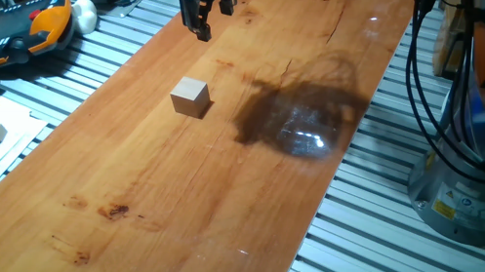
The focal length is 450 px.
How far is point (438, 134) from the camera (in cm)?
72.3
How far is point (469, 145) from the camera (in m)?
0.670
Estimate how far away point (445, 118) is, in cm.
71.8
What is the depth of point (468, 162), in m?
0.670
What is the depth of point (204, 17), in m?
0.780
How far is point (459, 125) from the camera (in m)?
0.688
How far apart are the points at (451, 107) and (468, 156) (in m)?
0.087
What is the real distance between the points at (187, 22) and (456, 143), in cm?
48.0
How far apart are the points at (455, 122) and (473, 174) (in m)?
0.083
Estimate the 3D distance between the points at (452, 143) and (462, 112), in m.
0.050
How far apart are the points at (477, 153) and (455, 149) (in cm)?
3.3
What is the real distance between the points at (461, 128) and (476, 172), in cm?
6.9
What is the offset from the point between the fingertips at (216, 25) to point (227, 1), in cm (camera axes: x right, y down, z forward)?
2.2, -4.6, 0.1
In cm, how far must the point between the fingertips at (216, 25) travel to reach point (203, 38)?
5.4
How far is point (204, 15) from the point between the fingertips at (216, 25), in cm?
7.2
